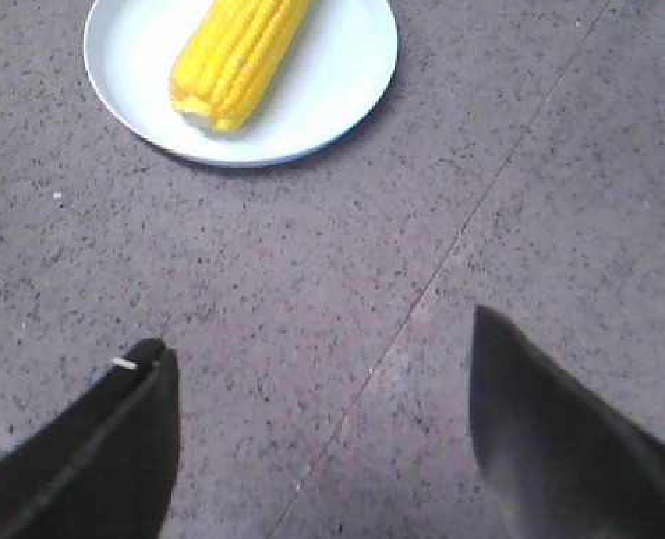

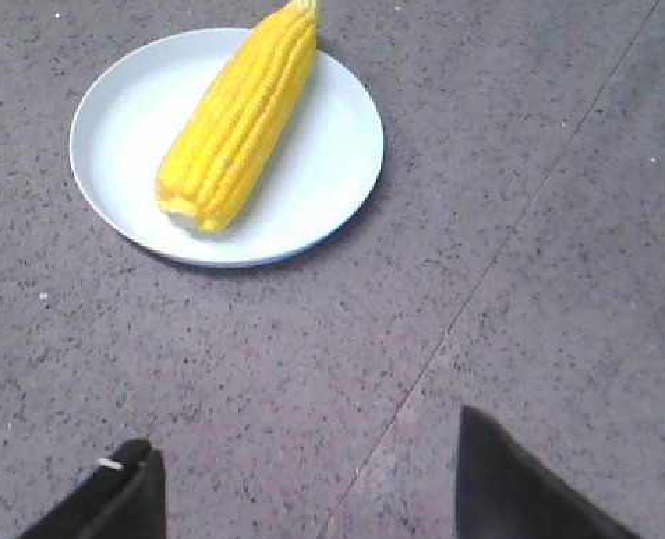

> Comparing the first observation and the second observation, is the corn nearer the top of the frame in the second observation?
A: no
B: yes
A
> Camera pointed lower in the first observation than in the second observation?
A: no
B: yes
B
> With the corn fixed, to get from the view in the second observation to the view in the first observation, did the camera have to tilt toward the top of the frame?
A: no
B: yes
A
